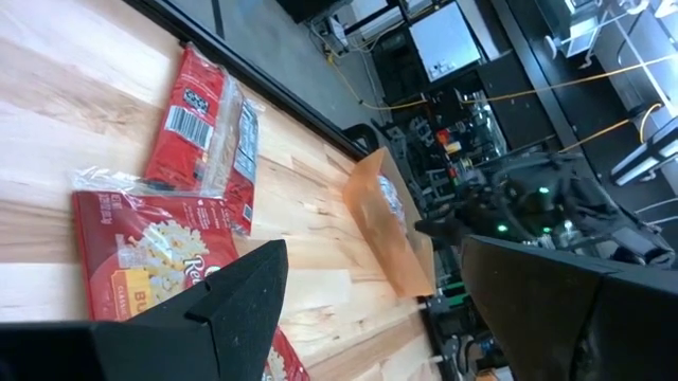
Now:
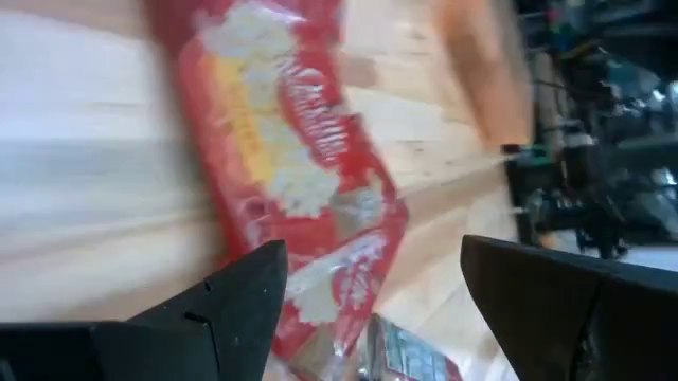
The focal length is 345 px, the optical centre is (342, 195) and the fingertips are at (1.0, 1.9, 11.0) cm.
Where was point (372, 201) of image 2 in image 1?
[271, 376]
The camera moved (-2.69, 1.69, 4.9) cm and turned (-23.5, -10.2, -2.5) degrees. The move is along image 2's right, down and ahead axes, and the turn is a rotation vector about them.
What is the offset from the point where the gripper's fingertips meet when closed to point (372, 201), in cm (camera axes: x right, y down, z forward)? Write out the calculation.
In image 1: (271, 376)
Lens distortion: small
Without the rotation = (271, 376) rotated by (23.5, 10.2, 2.5) degrees = (335, 217)
Shift in x = 335 − 372 = -37 px
Pixels from centre = 335 − 342 = -7 px
Depth = (focal length × move right − pixels from centre × move ahead) ÷ shift = (345 × (-2.69) − (-7) × 4.9) ÷ (-37) = (-928.05 − (-34.3)) ÷ (-37) = -893.75 ÷ (-37) = 24.2 cm
Right of the camera = (x − centre x) × depth ÷ focal length = (372 − 342) × 24.2 ÷ 345 = 2.1 cm
Down from the camera = (y − centre y) × depth ÷ focal length = (201 − 195) × 24.2 ÷ 345 = 0.4 cm
From the fingertips = (right, down, depth) − fingertips = (2.1, 0.4, 24.2) − (1.0, 1.9, 11.0) = (1.1, -1.5, 13.2) cm
Would closing now pinch that exact spot? no
